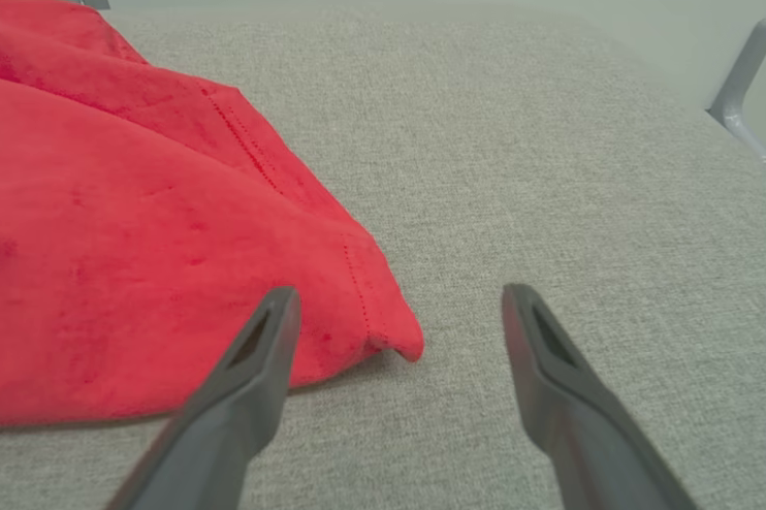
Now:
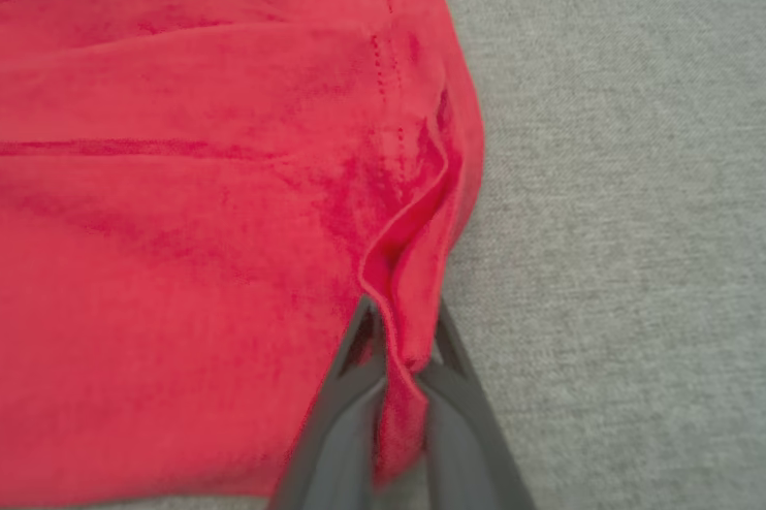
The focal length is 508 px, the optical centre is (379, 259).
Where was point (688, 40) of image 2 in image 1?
[427, 136]
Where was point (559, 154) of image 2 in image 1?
[337, 197]
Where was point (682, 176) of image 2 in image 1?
[405, 209]
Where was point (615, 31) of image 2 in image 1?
[385, 129]
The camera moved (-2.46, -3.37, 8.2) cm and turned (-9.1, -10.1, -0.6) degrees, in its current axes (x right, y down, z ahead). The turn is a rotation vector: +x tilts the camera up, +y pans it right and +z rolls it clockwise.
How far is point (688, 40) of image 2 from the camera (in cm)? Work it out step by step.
Same point in image 1: (427, 136)
Lens distortion: small
Without the rotation = (427, 136) rotated by (9.1, 10.1, 0.6) degrees = (527, 41)
Parallax in x = 527 - 688 = -161 px
Pixels from centre = 527 - 379 = 148 px
Depth = (focal length * move right - pixels from centre * move ahead) / parallax = (508 * (-2.46) - 148 * 8.2) / (-161) = (-1249.68 - 1213.6) / (-161) = -2463.28 / (-161) = 15.3 cm
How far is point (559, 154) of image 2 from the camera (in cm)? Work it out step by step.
Same point in image 1: (337, 197)
Lens distortion: small
Without the rotation = (337, 197) rotated by (9.1, 10.1, 0.6) degrees = (428, 112)
Parallax in x = 428 - 559 = -131 px
Pixels from centre = 428 - 379 = 49 px
Depth = (focal length * move right - pixels from centre * move ahead) / parallax = (508 * (-2.46) - 49 * 8.2) / (-131) = (-1249.68 - 401.8) / (-131) = -1651.48 / (-131) = 12.6 cm
